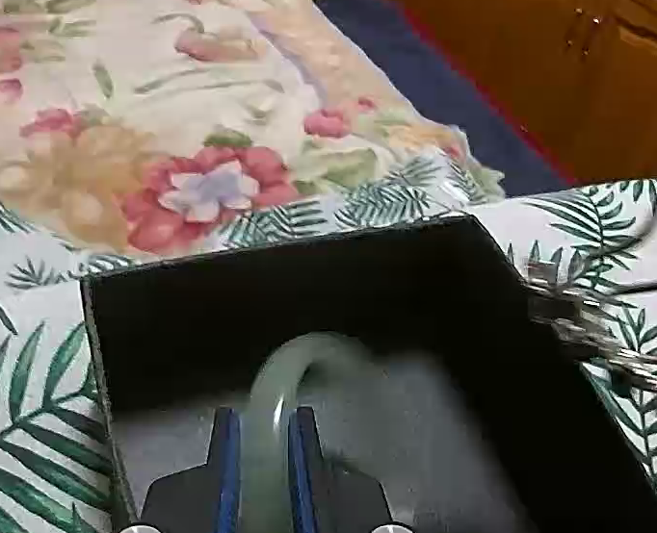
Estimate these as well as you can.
Operator: Find the depth of the surface at [437, 517].
Robot: approx. 7.0 in
Operator: Need depth of the surface at [203, 215] from the camera.
Robot: approx. 25.0 in
Operator: How far does the camera sit from the surface at [301, 324]?
Robot: approx. 7.4 in
Operator: Guess how far the surface at [212, 10] is from the lens.
Robot: approx. 41.8 in
Operator: Estimate how far the surface at [512, 193] lies from the surface at [212, 10] in the physical scene.
Robot: approx. 26.2 in
Operator: Please give distance of the surface at [437, 517] from the surface at [255, 204].
Robot: approx. 20.4 in
Operator: Can you tell if the surface at [512, 193] is closer to the camera than the surface at [133, 182]? Yes or no?
Robot: no
Operator: Between the surface at [203, 215] and the surface at [301, 324], how far is it?
Robot: approx. 18.5 in
